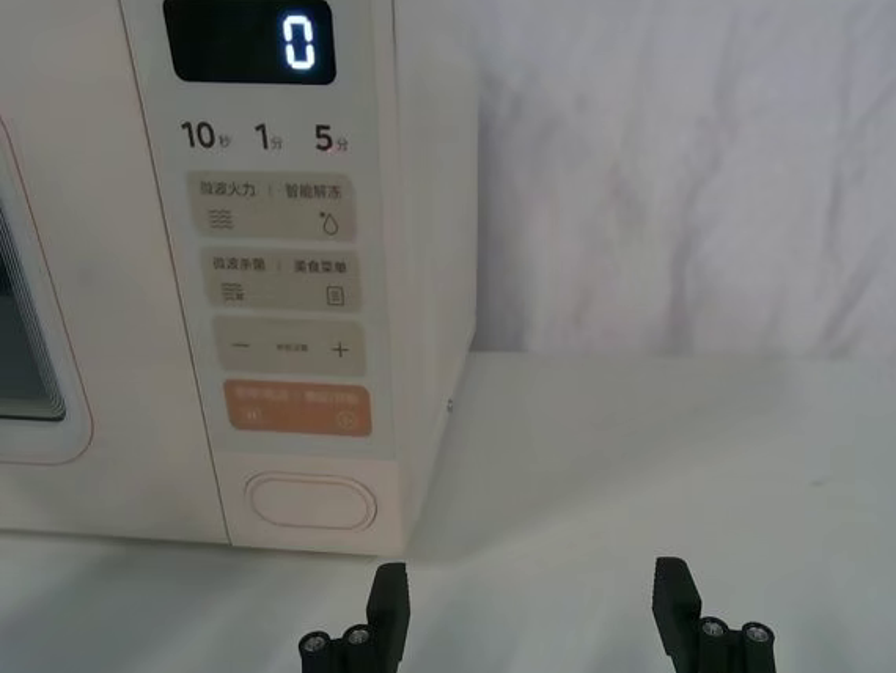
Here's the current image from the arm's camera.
Query: The wide cream button at (310,502) — how long is it (inches)?
Result: Approximately 2 inches
Query: What's the depth of the control panel at (285,275) in this frame (inches)?
Result: Approximately 9 inches
Query: Please determine how far apart the wide cream button at (310,502) and the control panel at (285,275) are. (in inches)
Result: Approximately 4 inches
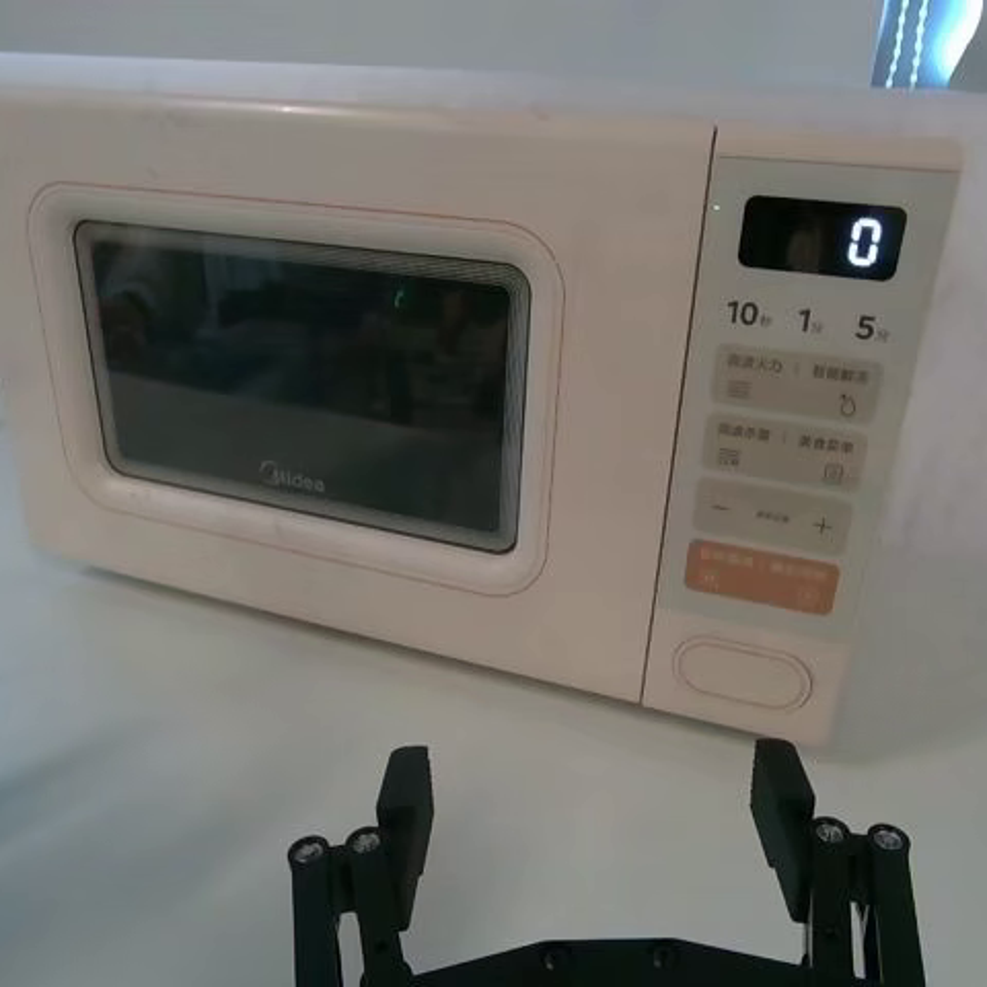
Query: The wide pill-shaped button at (741,671) — how long is it (inches)?
Result: Approximately 2 inches
Query: What's the depth of the wide pill-shaped button at (741,671) in this frame (inches)?
Result: Approximately 13 inches
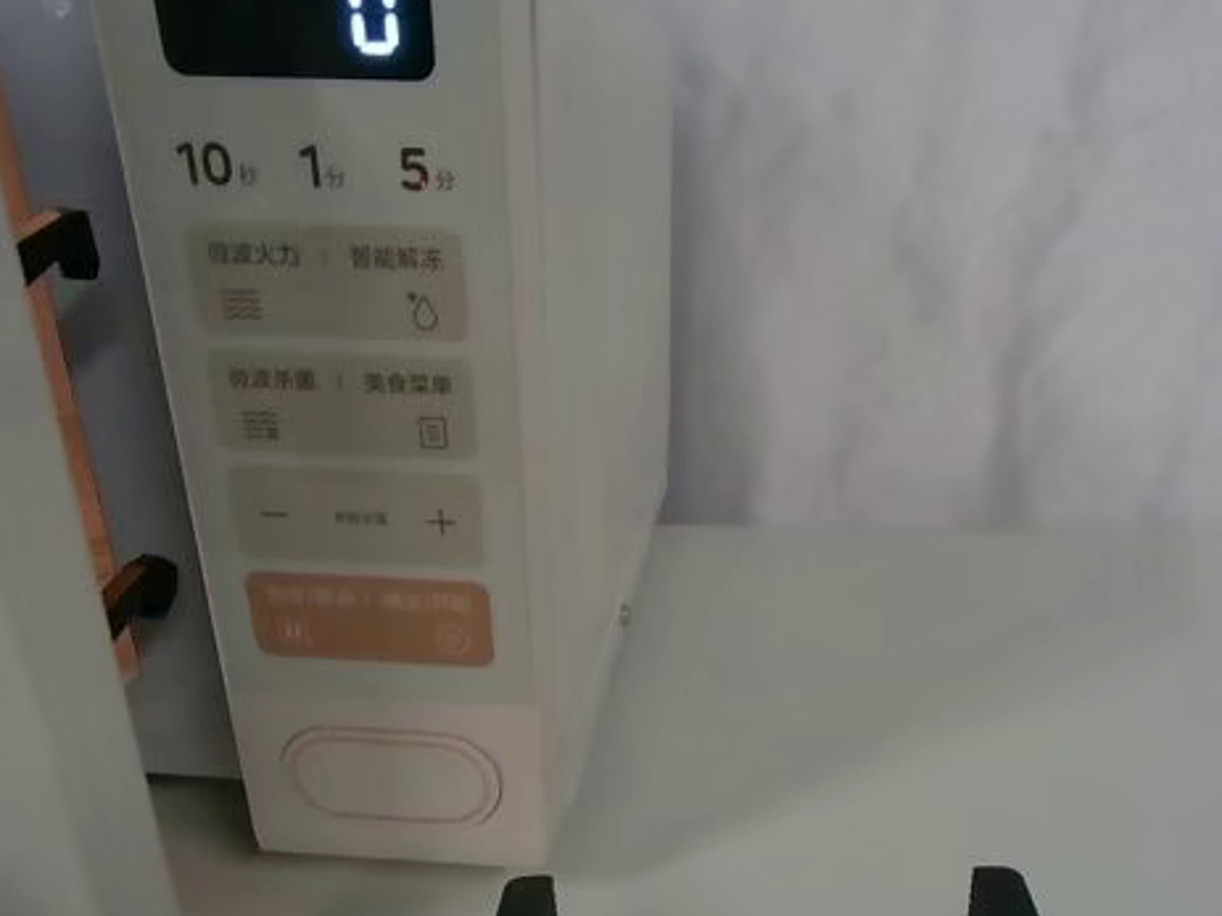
Query: The button at (391,780) — how long is it (inches)?
Result: Approximately 2 inches
Query: What's the depth of the button at (391,780) in this frame (inches)?
Result: Approximately 11 inches
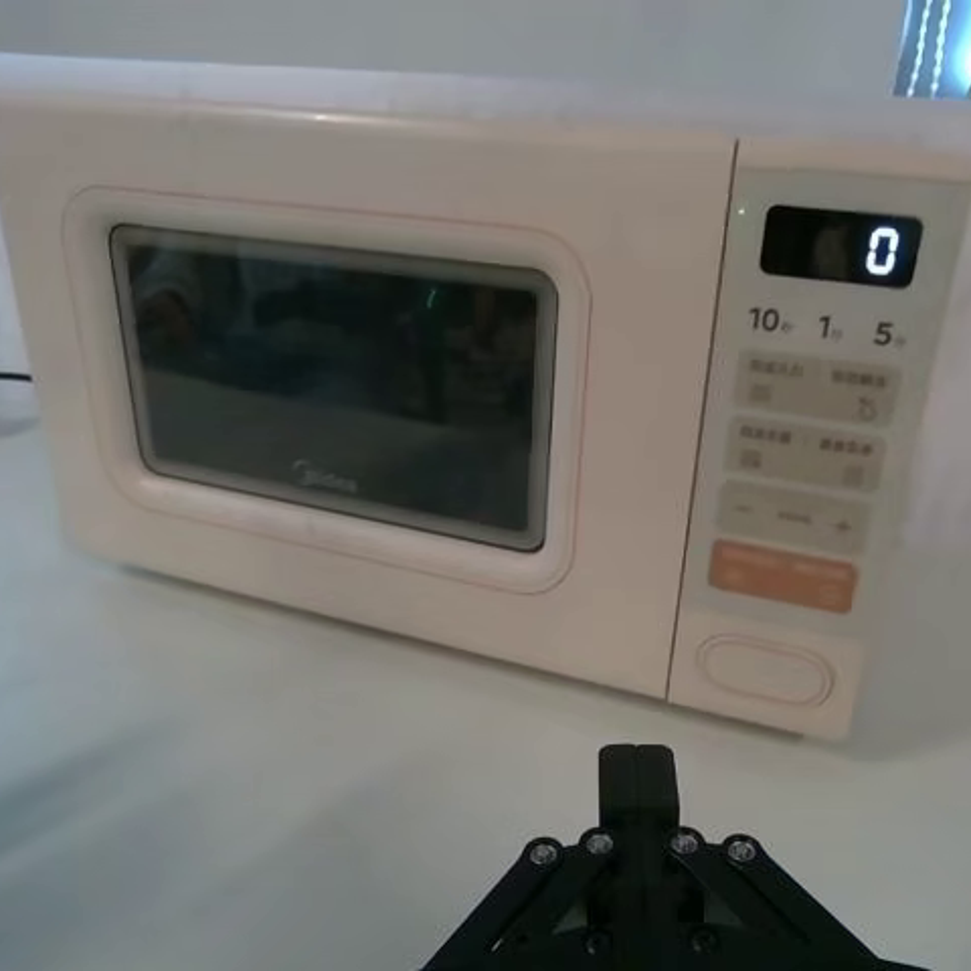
Query: The orange key at (783,577) — how long is it (inches)?
Result: Approximately 2 inches
Query: What's the depth of the orange key at (783,577) in this frame (inches)?
Result: Approximately 13 inches
